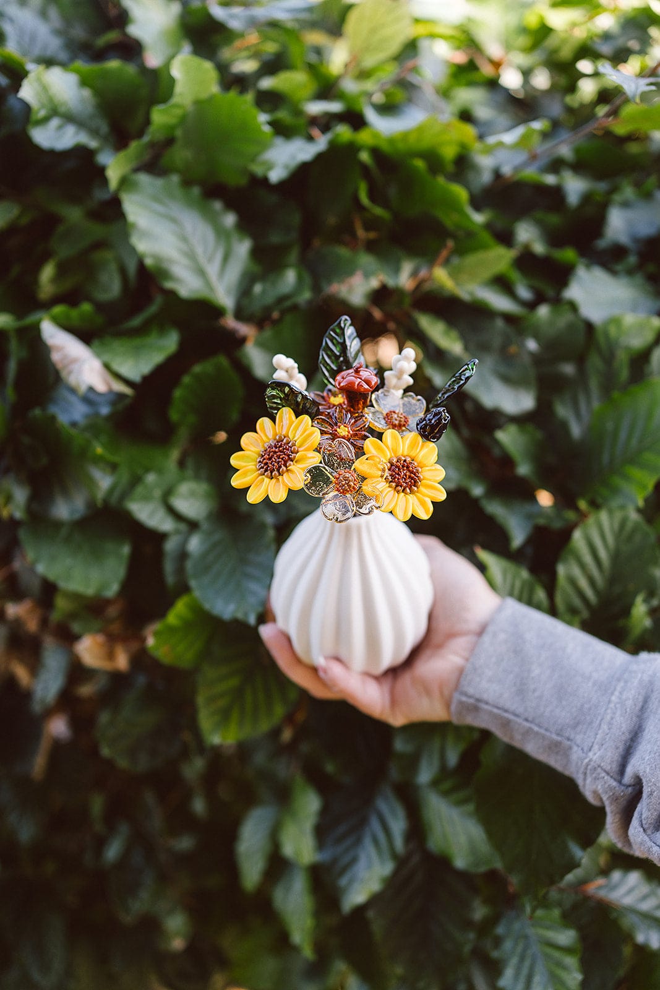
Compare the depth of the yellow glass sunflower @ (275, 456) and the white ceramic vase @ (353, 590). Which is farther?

the white ceramic vase

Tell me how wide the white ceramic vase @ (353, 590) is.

4.2 inches

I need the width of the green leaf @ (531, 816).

2.8 inches

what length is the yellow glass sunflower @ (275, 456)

2.2 inches

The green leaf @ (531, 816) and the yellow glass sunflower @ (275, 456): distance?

13.2 inches

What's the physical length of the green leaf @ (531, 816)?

4.2 inches

